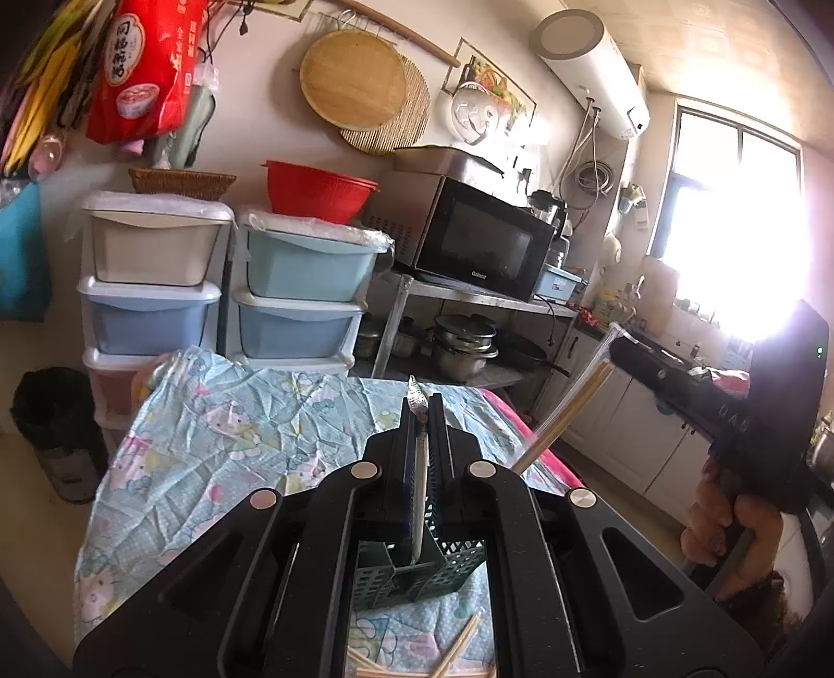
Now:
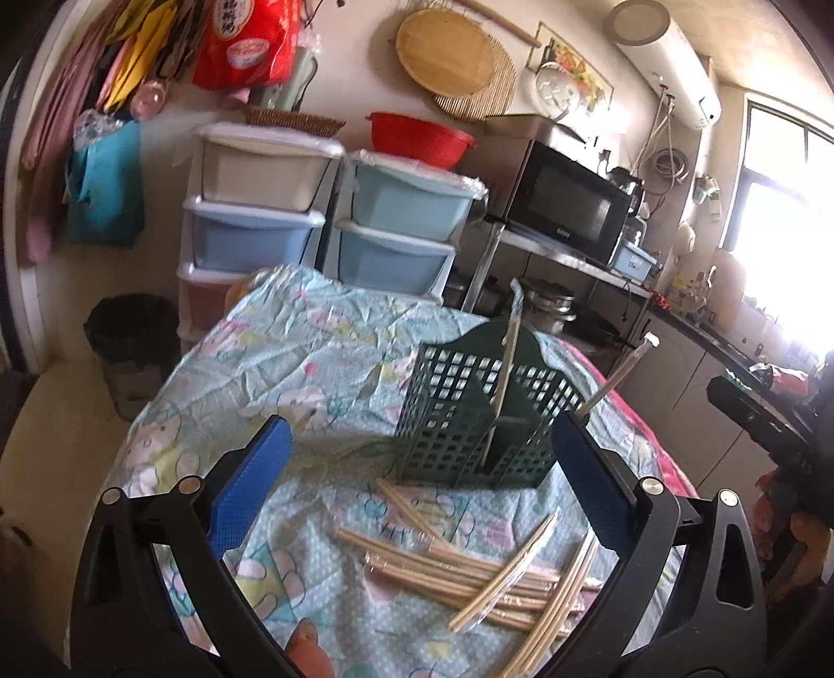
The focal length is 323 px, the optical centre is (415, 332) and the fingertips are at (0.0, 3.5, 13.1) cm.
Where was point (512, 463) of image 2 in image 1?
[429, 580]
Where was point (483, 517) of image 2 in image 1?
[405, 633]
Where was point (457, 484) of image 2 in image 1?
[375, 605]
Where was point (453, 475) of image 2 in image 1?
[369, 600]
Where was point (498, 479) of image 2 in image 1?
[415, 593]
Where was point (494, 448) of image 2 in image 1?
[407, 576]
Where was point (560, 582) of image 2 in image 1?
[488, 675]
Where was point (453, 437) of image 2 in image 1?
[364, 572]
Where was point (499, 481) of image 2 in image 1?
[417, 594]
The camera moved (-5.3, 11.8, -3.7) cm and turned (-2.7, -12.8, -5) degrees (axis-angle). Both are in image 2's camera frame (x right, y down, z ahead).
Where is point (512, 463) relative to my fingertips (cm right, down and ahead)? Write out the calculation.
Same point in image 1: (429, 580)
Lens distortion: too large to triangulate
Depth by eye ≈ 30.5 cm
Right of the camera ≈ 10.0 cm
Down from the camera ≈ 13.7 cm
Offset = (right, down, depth) - fingertips = (10.0, 13.7, 30.5) - (0.0, 3.5, 13.1) = (10.0, 10.2, 17.4) cm
Between the fingers? no
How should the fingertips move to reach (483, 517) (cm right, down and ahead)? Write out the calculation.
Same point in image 1: (405, 633)
Lens distortion: too large to triangulate
Depth by eye ≈ 27.4 cm
Right of the camera ≈ 6.7 cm
Down from the camera ≈ 18.2 cm
Offset = (right, down, depth) - fingertips = (6.7, 18.2, 27.4) - (0.0, 3.5, 13.1) = (6.7, 14.7, 14.3) cm
Between the fingers? no
